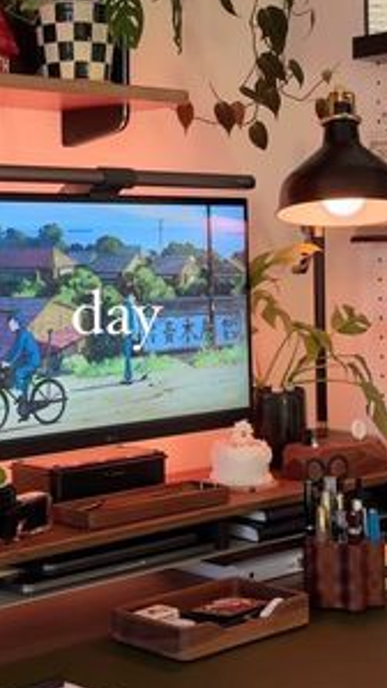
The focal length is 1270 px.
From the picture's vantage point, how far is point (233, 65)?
228 centimetres

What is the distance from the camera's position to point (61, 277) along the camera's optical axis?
1.77m

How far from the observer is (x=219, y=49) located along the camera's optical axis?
88.9 inches

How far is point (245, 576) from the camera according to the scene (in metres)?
1.82

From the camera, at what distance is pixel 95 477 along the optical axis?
1.75 m

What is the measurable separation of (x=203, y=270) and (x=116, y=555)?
0.51 m

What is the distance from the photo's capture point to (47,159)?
1957 millimetres

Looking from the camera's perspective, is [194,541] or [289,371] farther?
[289,371]

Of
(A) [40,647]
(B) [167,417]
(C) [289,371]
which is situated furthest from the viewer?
(C) [289,371]

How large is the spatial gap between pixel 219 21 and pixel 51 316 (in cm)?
78

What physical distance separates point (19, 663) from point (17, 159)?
2.52 feet

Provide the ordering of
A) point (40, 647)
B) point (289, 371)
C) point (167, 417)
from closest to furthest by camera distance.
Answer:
point (40, 647), point (167, 417), point (289, 371)

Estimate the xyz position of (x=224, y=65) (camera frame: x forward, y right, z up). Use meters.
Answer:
(2.27, 0.06, 0.50)

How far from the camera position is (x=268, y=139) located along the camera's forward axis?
234cm

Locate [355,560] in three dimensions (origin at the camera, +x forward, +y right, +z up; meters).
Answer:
(1.70, 0.21, -0.28)

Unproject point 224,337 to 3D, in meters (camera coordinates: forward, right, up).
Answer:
(2.01, 0.05, 0.01)

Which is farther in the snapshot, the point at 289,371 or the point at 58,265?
the point at 289,371

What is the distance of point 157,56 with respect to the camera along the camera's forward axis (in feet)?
7.02

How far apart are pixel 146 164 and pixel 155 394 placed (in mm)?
437

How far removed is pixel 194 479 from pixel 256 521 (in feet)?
0.41

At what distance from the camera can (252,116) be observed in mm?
2314

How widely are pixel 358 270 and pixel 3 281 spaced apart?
88 cm

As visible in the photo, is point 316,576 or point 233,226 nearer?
point 316,576
